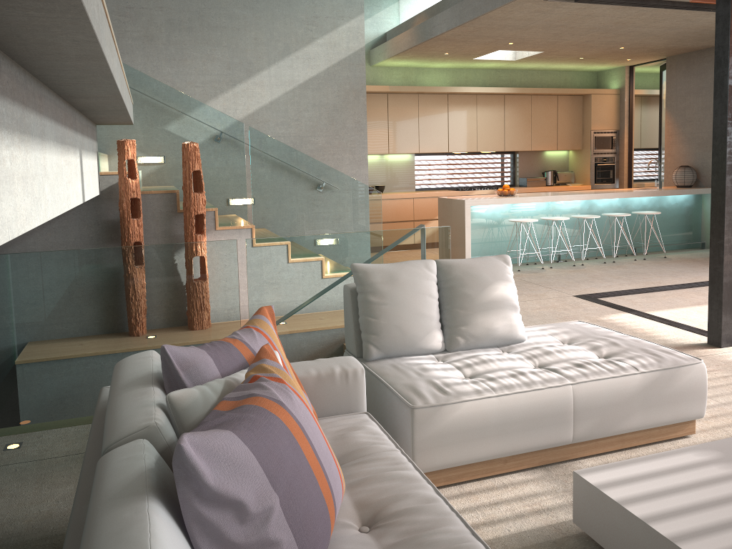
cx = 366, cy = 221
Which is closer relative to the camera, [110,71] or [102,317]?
[110,71]

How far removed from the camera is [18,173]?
2082 millimetres

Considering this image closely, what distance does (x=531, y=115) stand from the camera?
10.8 meters

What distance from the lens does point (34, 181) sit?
2352 millimetres

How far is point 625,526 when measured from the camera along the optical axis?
209 cm

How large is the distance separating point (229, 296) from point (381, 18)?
7574mm

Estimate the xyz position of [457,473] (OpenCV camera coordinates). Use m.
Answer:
(0.39, 1.09, 2.73)

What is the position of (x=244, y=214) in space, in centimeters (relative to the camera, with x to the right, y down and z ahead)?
(-112, -6, 580)

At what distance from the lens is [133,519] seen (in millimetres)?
1182

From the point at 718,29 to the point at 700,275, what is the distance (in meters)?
3.75

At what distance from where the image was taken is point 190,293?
3.63 m

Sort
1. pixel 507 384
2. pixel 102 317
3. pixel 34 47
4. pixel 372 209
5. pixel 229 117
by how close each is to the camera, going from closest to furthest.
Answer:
pixel 34 47 < pixel 507 384 < pixel 102 317 < pixel 229 117 < pixel 372 209

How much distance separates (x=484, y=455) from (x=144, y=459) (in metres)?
1.70

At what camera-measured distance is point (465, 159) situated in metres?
11.1

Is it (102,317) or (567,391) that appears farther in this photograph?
(102,317)

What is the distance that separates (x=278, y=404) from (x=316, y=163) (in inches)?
178

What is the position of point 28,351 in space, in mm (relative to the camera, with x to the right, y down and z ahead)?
(-1805, 696, 3384)

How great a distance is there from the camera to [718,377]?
13.1 ft

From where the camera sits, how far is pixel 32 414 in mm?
3413

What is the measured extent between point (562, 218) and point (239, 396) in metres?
7.25

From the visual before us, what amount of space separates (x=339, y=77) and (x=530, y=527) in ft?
18.9

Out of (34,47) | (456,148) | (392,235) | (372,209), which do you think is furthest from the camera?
(456,148)

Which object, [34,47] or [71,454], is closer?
[34,47]
